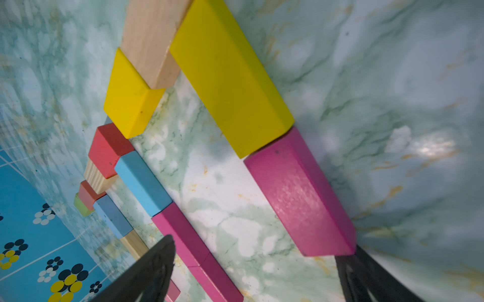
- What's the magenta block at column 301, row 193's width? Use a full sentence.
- To fit around the magenta block at column 301, row 193, the fingers should spread 3.0 cm.
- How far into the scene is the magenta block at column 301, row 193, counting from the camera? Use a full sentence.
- Relative to the camera, the magenta block at column 301, row 193 sits at a depth of 7.7 cm.
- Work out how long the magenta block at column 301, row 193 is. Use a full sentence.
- At its longest, the magenta block at column 301, row 193 measures roughly 5.9 cm.
